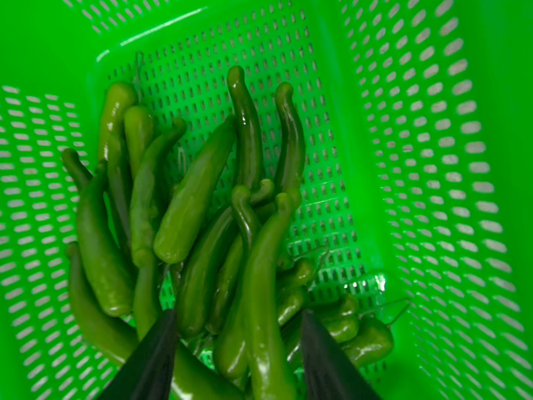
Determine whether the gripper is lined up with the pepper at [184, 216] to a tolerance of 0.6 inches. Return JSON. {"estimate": false}
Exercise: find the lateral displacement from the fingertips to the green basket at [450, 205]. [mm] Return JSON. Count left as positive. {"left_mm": -94}
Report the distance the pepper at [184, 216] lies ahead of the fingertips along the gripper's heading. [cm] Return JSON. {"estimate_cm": 5.0}
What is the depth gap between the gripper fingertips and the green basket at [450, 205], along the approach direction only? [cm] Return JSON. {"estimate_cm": 3.3}
